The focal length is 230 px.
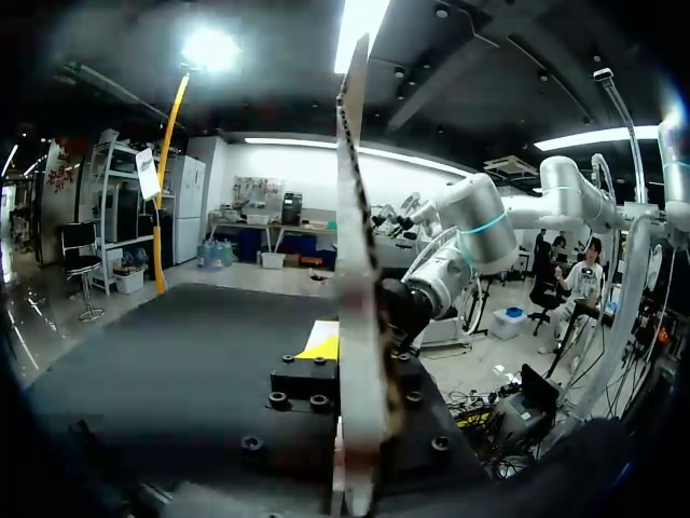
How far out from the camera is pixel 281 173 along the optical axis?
4.635 metres

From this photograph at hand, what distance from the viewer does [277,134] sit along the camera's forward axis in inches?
165.29

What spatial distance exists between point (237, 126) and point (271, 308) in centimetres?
505.5

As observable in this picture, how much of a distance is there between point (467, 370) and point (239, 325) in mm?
1708

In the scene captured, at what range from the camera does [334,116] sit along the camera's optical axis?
13.923 feet

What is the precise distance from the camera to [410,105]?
2962 millimetres

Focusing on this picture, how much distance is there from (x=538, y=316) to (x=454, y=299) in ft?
10.426

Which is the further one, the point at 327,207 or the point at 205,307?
the point at 327,207

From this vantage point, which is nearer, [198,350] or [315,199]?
[198,350]

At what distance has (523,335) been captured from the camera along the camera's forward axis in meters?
1.951

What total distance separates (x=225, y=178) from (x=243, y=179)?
17.48 inches

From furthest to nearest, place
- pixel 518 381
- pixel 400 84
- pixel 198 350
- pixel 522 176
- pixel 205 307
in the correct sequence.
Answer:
pixel 522 176 > pixel 400 84 > pixel 518 381 > pixel 205 307 > pixel 198 350

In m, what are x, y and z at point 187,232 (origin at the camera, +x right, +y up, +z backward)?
(-2.860, 0.372, -3.349)

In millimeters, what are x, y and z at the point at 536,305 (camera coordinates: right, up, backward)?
(3571, -992, -3103)

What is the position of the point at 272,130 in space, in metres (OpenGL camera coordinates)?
(-1.594, 2.636, -4.183)

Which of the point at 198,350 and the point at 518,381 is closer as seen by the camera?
the point at 198,350

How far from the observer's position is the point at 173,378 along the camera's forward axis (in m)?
0.232

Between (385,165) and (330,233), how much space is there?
82.25 inches

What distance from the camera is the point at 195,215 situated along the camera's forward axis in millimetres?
3603

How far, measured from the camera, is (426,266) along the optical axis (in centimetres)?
40.2

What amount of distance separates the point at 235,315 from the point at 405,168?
5.282m

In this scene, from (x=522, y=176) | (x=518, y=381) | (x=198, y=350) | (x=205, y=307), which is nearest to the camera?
(x=198, y=350)

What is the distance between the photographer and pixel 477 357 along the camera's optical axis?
159.9 cm
